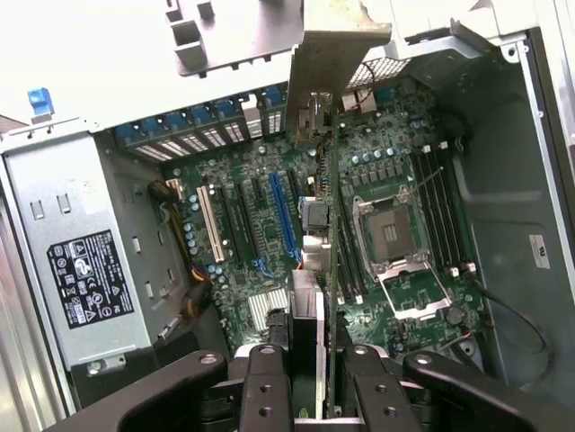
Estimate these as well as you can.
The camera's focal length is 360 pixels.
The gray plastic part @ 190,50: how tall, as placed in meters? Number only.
0.042
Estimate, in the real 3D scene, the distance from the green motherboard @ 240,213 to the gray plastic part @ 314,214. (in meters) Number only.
0.279
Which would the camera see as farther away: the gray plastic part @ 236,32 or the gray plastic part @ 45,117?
gray plastic part @ 236,32
